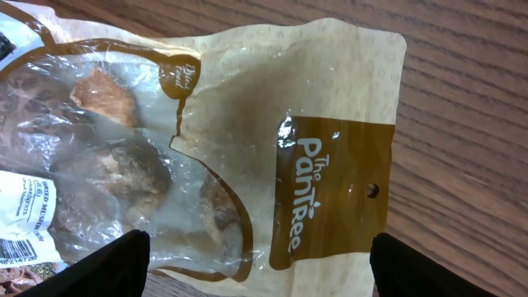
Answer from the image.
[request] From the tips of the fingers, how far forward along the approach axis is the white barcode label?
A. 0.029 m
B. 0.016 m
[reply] A
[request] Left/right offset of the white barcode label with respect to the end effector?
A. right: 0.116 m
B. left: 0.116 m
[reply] B
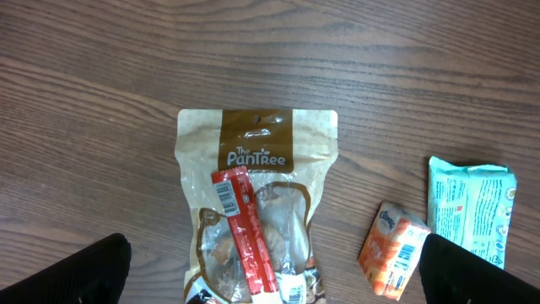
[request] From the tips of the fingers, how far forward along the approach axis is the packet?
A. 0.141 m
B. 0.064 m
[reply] A
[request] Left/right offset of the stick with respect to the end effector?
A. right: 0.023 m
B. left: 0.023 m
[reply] B
